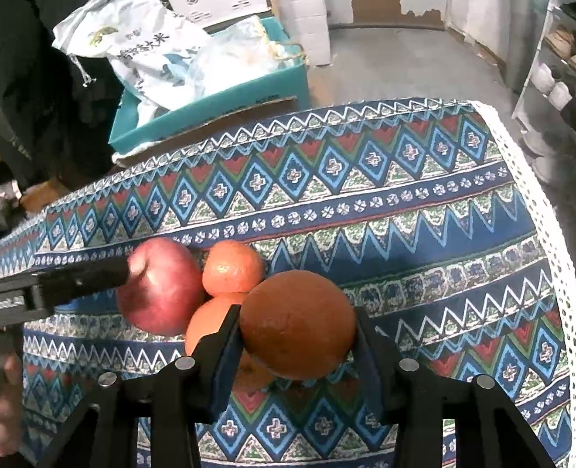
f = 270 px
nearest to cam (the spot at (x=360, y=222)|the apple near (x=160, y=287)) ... the apple near (x=160, y=287)
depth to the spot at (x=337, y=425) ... 14.9 cm
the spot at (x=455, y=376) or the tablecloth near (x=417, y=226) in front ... the spot at (x=455, y=376)
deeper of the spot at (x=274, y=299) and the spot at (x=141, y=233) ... the spot at (x=141, y=233)
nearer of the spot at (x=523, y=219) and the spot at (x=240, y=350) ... the spot at (x=240, y=350)
